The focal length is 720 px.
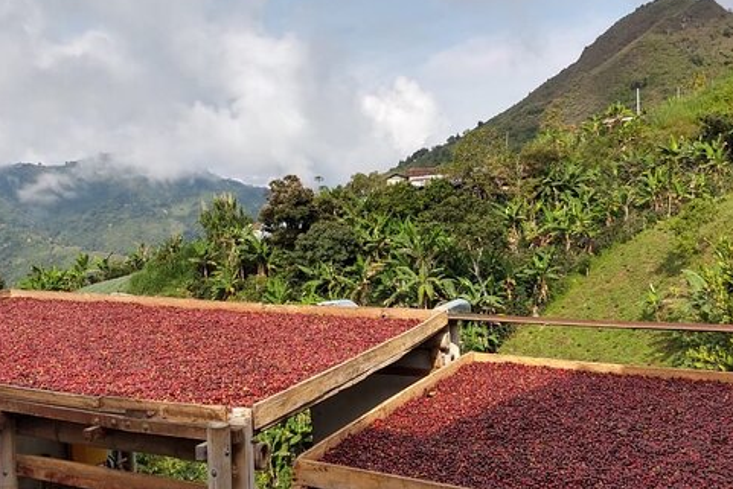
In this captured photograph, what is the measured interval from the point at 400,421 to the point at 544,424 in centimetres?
73

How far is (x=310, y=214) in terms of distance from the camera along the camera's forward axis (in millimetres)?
27056

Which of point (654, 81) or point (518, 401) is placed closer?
point (518, 401)

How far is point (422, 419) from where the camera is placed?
378cm

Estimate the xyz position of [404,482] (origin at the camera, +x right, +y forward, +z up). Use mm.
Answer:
(149, 2823, -935)

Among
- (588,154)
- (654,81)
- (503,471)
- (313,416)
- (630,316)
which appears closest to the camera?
(503,471)

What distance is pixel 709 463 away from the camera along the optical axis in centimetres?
307

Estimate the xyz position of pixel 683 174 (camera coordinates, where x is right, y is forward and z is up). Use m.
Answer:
(11.12, 26.25, 2.45)

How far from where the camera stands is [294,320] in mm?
5402

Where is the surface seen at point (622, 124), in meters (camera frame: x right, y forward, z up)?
(11.12, 32.44, 5.23)

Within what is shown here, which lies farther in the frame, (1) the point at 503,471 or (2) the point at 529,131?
(2) the point at 529,131

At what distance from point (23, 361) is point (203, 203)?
25.3 meters

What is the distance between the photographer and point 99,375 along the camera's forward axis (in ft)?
12.1

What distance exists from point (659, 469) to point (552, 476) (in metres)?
0.45

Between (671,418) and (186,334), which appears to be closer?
(671,418)

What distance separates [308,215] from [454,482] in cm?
2434

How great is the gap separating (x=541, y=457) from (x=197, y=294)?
77.7 ft

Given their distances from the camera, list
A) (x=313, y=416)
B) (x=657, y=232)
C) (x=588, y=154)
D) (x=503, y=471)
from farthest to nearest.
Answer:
(x=588, y=154)
(x=657, y=232)
(x=313, y=416)
(x=503, y=471)

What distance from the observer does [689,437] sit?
340 centimetres

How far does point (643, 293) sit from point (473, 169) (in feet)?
35.6

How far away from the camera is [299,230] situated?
27.1 meters

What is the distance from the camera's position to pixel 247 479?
2836 mm

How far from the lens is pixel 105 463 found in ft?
20.1
